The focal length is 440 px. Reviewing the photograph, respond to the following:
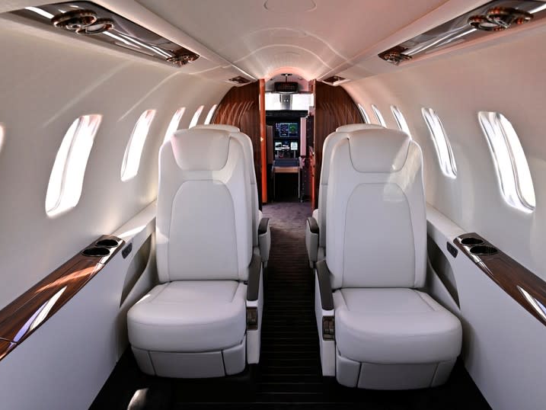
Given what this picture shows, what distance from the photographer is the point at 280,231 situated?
690cm

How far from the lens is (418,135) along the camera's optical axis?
5.00 metres

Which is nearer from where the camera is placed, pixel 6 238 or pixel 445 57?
pixel 6 238

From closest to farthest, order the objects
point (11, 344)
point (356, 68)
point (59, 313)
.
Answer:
point (11, 344)
point (59, 313)
point (356, 68)

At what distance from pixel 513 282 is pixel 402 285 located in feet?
2.70

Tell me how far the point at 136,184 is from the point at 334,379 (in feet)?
8.82

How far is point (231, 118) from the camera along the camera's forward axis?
872cm

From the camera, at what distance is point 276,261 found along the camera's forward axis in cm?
553

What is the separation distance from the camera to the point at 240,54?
168 inches

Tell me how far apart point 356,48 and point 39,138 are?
2264 mm

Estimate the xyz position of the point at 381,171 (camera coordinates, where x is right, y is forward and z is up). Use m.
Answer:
(0.75, 3.04, 0.23)

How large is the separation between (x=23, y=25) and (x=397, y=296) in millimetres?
2547

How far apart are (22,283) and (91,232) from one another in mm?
898

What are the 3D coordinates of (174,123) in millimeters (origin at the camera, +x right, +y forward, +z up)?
(-1290, 5794, 1057)

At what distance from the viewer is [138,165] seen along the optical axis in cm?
447

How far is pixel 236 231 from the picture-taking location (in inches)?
126

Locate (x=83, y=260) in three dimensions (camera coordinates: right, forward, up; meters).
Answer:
(-1.22, 2.86, -0.35)

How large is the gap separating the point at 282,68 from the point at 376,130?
5.23 metres

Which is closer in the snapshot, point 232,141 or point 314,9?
point 314,9

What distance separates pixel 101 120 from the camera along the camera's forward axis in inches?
121

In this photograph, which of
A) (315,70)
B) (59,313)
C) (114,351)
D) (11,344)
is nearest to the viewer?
(11,344)

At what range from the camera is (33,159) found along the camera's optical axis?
7.65 ft

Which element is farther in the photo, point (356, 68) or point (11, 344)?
point (356, 68)
